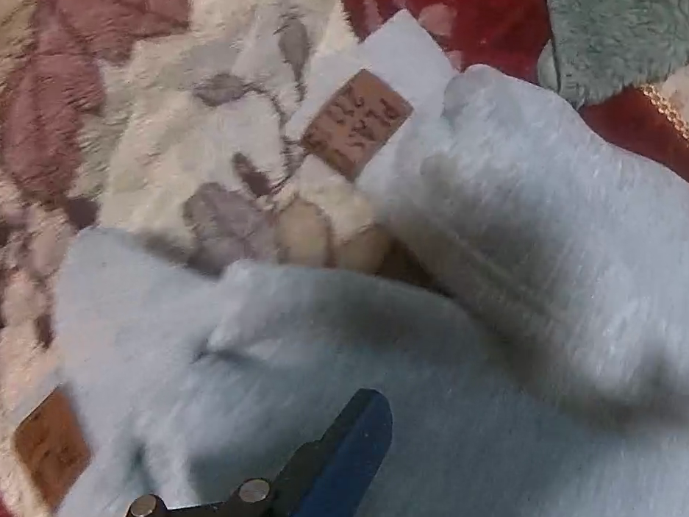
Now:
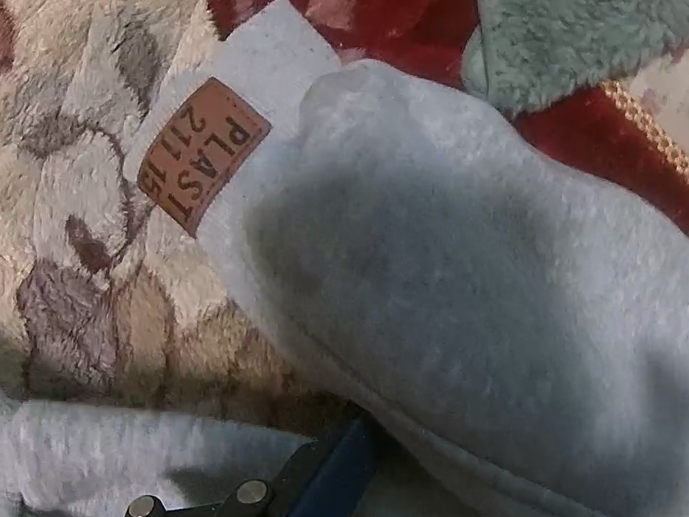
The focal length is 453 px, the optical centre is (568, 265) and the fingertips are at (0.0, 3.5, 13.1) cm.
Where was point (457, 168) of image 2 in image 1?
[546, 144]
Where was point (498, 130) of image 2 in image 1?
[575, 115]
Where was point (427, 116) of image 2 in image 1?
[524, 105]
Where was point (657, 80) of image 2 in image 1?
[682, 83]
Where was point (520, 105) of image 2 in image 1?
[583, 99]
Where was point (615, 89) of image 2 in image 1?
[650, 90]
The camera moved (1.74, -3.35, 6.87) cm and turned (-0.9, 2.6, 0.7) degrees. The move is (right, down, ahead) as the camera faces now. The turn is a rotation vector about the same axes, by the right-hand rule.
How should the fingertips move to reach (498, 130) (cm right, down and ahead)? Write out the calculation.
Match in image 1: (575, 115)
Lens distortion: small
Corrected for the turn = (575, 115) rotated by (0.9, -2.6, -0.7) degrees = (553, 107)
Shift in x = 553 - 498 = 55 px
Pixels from centre = 553 - 568 = -15 px
Depth = (focal length * move right - pixels from centre * move ahead) / shift = (453 * 1.74 - (-15) * 6.87) / 55 = (788.22 - (-103.05)) / 55 = 891.27 / 55 = 16.2 cm
Right of the camera: about -2.6 cm
Down from the camera: about -5.0 cm
Offset = (right, down, depth) - fingertips = (-2.6, -5.0, 16.2) - (0.0, 3.5, 13.1) = (-2.6, -8.5, 3.1) cm
Would the fingertips close on that exact spot? no
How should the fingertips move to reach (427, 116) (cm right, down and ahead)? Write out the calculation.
Match in image 1: (524, 105)
Lens distortion: too large to triangulate
Depth: about 14.1 cm
Right of the camera: about -4.7 cm
Down from the camera: about -5.0 cm
Offset = (right, down, depth) - fingertips = (-4.7, -5.0, 14.1) - (0.0, 3.5, 13.1) = (-4.7, -8.5, 1.0) cm
Would the fingertips close on that exact spot? no
